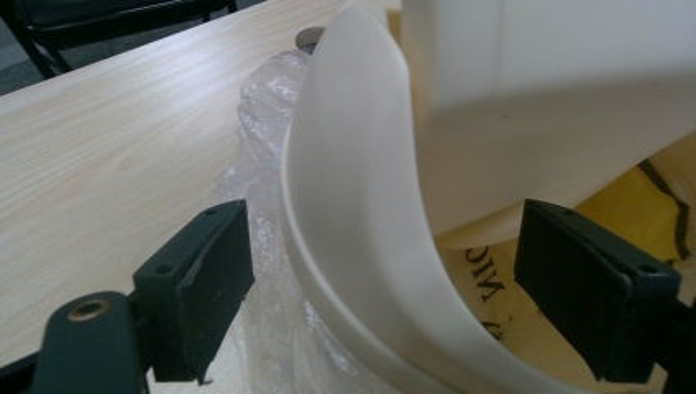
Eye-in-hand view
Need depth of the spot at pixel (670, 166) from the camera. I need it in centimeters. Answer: 11.5 centimeters.
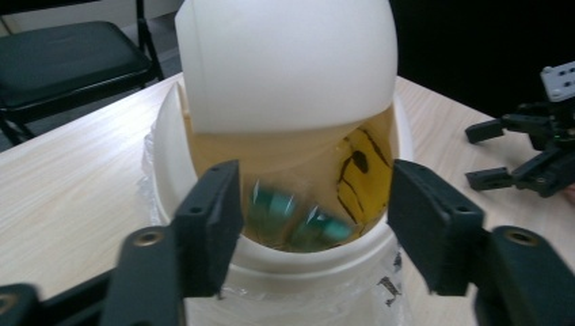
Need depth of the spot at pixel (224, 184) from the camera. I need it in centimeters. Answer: 8.4 centimeters.
